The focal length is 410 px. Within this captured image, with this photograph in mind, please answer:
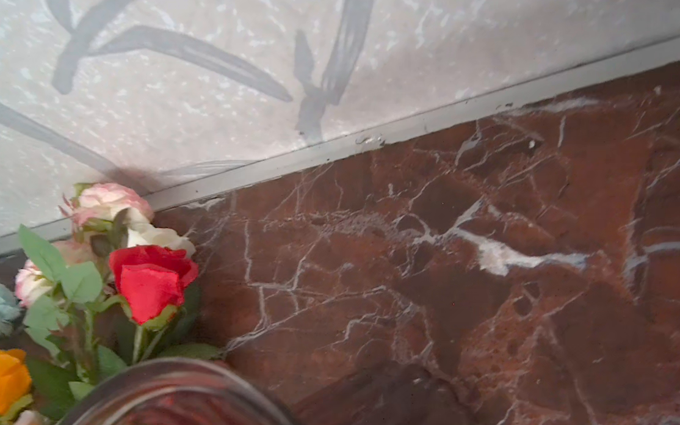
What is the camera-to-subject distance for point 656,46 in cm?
28.8

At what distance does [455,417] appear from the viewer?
256 mm

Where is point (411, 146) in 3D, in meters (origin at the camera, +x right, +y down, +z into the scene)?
(0.056, -0.047, 0.331)

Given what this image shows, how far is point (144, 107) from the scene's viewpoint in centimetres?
33.6

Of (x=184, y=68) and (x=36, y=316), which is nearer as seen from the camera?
(x=184, y=68)

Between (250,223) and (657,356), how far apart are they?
11.82 inches

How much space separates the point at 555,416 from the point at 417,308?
10.2cm

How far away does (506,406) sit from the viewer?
0.25m

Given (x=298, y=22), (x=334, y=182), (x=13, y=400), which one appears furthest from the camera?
(x=13, y=400)

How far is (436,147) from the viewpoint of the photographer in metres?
0.32

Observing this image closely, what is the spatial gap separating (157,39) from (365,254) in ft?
0.66

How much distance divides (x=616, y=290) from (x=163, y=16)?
0.32 m

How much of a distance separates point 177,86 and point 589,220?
304 millimetres

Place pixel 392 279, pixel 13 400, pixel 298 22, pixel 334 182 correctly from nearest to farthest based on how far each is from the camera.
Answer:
pixel 298 22
pixel 392 279
pixel 334 182
pixel 13 400

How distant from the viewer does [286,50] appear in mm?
297

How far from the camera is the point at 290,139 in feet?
1.26

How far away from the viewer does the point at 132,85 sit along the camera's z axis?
31.5cm

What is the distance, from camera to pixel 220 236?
14.69 inches

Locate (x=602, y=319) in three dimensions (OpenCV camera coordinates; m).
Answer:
(0.159, 0.062, 0.247)

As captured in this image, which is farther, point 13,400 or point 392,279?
point 13,400

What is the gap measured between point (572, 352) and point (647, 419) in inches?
1.86

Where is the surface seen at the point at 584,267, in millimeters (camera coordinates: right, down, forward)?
(154, 34, 259)
